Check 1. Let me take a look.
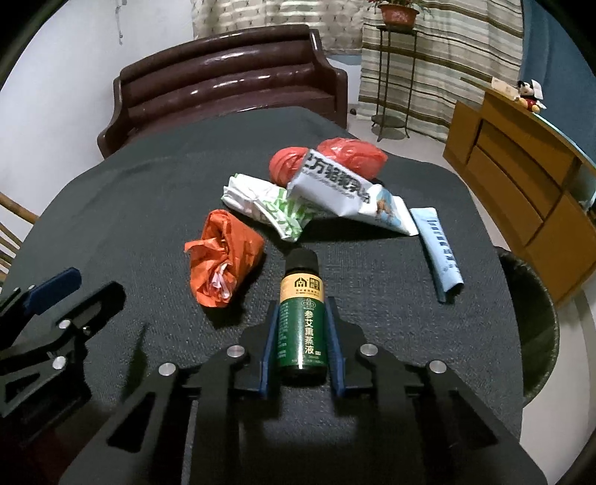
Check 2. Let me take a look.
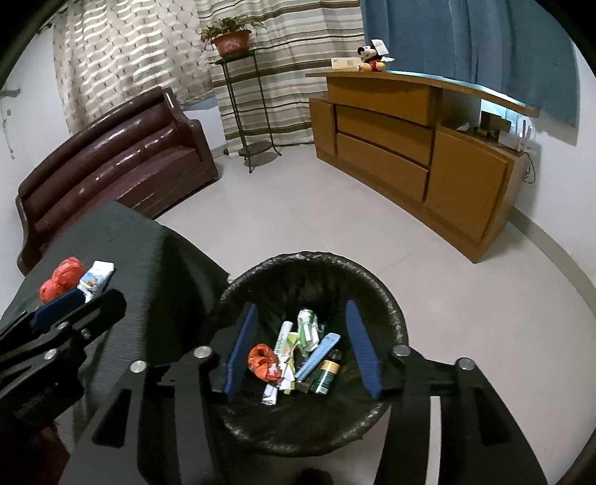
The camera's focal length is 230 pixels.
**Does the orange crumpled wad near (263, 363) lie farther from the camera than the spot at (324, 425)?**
Yes

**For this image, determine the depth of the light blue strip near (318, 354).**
291 millimetres

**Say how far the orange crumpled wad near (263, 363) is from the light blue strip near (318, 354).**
78 millimetres

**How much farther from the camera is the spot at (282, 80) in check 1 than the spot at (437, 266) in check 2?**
685 millimetres

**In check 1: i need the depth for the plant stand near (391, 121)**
1518 millimetres

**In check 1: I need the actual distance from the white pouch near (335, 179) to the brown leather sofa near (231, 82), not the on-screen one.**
1935 millimetres

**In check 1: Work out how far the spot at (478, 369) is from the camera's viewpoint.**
91 millimetres

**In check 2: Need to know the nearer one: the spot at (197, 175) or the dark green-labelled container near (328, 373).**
The dark green-labelled container near (328, 373)

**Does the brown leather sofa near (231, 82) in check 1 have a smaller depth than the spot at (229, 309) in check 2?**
No

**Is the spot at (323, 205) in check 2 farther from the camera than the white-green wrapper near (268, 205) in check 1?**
Yes

